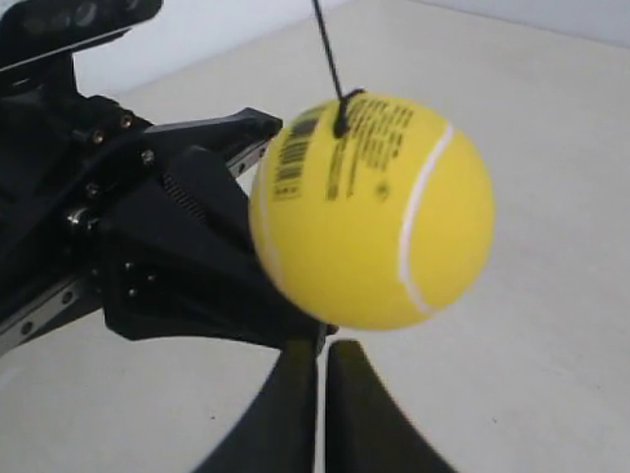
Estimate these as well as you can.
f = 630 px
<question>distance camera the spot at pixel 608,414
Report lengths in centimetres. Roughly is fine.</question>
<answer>31 centimetres.</answer>
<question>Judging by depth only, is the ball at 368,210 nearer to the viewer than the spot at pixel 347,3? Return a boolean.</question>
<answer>True</answer>
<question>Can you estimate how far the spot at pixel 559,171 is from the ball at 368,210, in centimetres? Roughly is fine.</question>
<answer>42 centimetres.</answer>
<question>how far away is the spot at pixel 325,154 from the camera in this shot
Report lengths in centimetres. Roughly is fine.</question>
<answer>12 centimetres.</answer>
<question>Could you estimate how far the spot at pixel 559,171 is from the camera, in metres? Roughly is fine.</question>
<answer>0.49 metres.</answer>
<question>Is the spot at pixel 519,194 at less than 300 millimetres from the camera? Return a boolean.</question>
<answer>False</answer>
